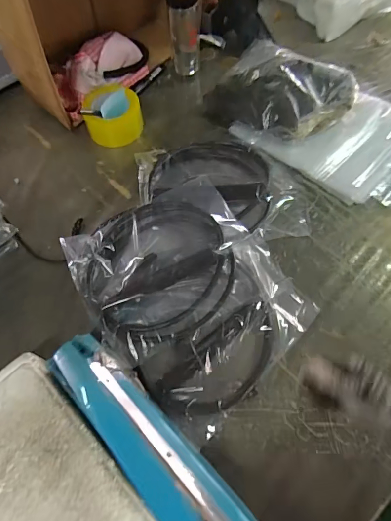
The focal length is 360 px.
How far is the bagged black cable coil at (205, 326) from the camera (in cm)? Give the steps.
Endpoints: (126, 211), (222, 417)
Real size ≈ 36.9 cm
Apparent size = √((222 − 126)² + (417 − 211)²) = 227 px
Depth = focal length × real size / apparent size = 360 × 36.9 / 227 = 58.5 cm
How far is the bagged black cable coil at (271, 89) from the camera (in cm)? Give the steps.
Endpoints: (204, 95), (357, 95)
Real size ≈ 32.0 cm
Apparent size = 357 − 204 = 153 px
Depth = focal length × real size / apparent size = 360 × 32.0 / 153 = 75.3 cm
